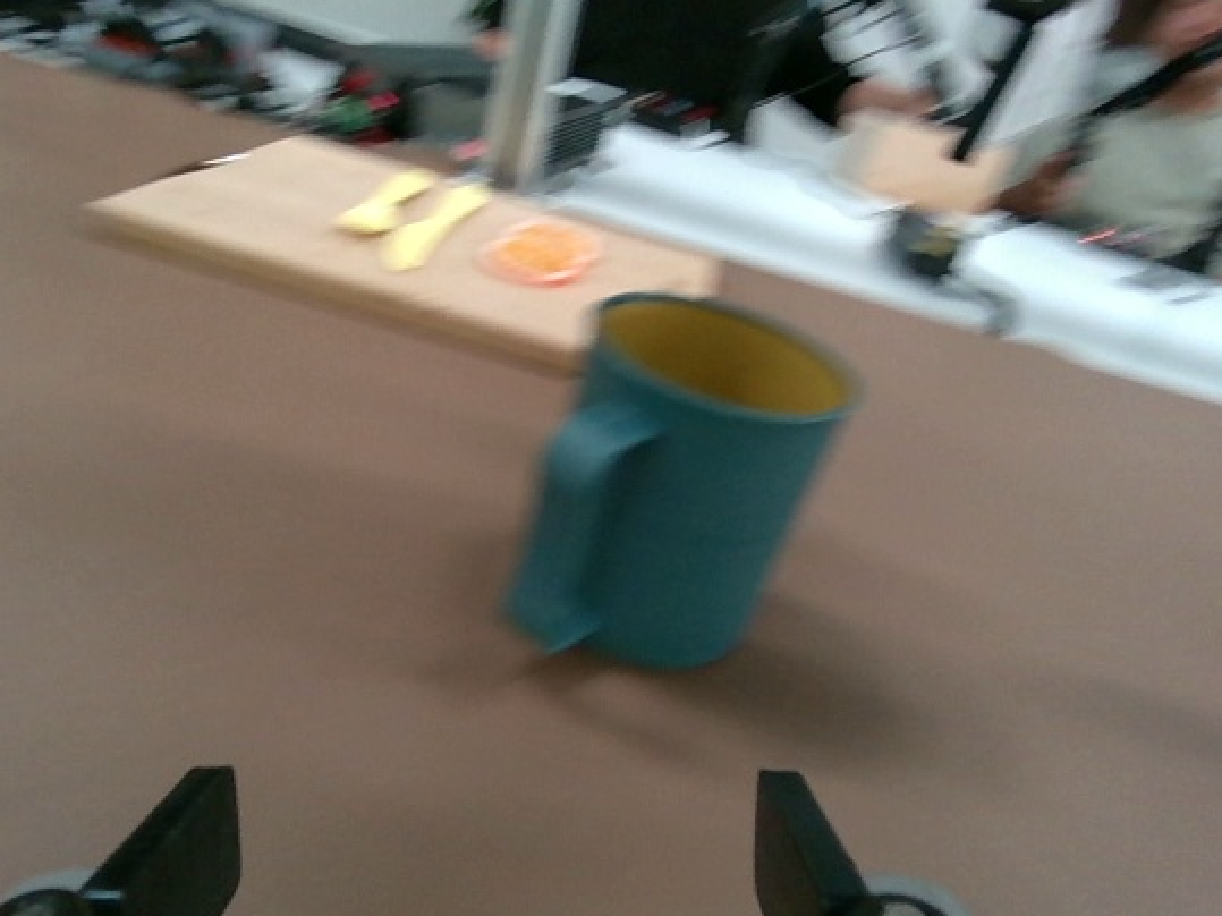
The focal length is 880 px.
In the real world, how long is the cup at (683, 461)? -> 12.2 centimetres.
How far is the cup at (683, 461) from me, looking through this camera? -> 24.1 centimetres.
